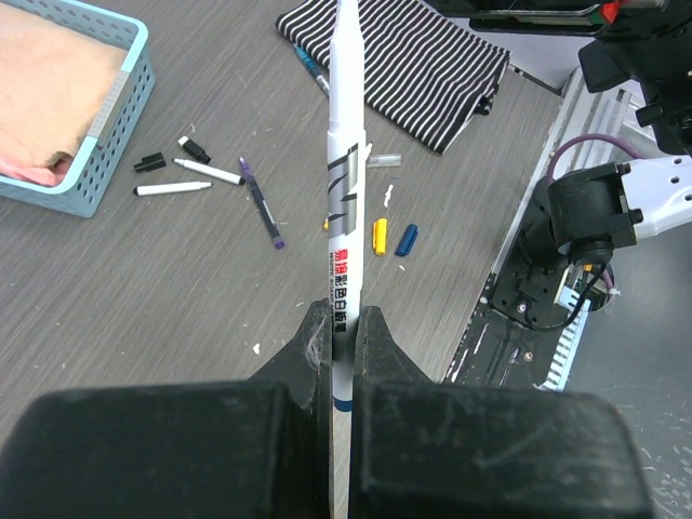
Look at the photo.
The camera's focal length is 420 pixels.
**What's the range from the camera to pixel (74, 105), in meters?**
0.416 meters from the camera.

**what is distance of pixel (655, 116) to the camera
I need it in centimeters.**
Estimated at 22.1 centimeters.

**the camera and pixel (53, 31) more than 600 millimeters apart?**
No.

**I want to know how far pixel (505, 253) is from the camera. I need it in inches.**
It's about 20.3 inches away.

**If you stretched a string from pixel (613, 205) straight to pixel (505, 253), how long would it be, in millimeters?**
Approximately 150 millimeters.

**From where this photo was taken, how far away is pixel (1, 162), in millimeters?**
Estimated at 365 millimeters.

